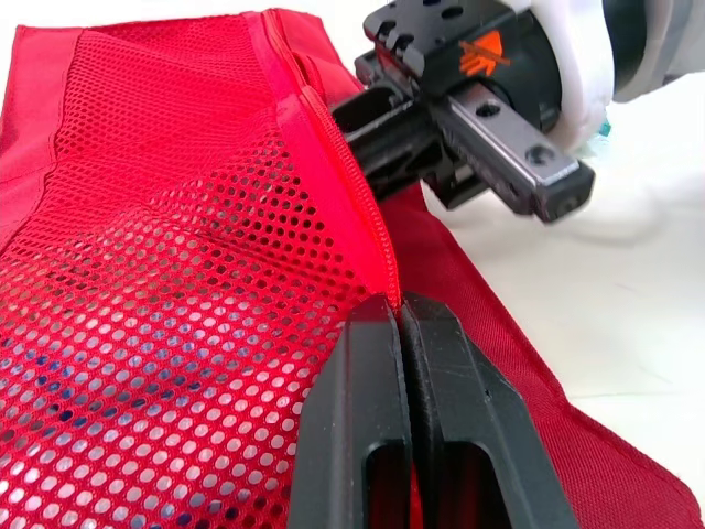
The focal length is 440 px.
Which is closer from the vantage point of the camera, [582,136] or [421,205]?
[582,136]

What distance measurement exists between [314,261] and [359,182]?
26 mm

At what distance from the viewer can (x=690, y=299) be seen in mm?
159

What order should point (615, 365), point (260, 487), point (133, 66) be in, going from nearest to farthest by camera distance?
point (260, 487) → point (615, 365) → point (133, 66)

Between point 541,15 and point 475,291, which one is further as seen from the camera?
point 475,291

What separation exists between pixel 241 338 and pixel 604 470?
10.3 centimetres

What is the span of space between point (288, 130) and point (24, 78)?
177 mm

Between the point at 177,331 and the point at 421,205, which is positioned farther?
the point at 421,205

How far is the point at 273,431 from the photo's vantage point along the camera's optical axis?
0.101 metres

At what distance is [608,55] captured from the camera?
10.4 cm

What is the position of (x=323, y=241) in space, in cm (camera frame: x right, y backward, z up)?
(-0.9, -12.5, 0.8)

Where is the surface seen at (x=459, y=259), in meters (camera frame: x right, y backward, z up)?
(0.040, -0.164, 0.004)

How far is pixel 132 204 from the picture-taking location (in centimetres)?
15.7

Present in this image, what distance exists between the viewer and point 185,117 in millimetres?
193

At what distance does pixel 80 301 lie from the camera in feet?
0.403

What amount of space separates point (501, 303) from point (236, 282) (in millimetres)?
91

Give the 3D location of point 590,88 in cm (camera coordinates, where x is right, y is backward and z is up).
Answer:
(5.8, -10.4, 4.4)

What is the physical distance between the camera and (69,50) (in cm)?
22.2

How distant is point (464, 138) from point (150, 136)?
0.145 meters

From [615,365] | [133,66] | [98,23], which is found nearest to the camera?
[615,365]

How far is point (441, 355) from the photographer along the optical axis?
0.068m

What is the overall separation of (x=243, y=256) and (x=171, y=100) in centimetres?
11.4

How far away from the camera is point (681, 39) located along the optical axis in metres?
0.114
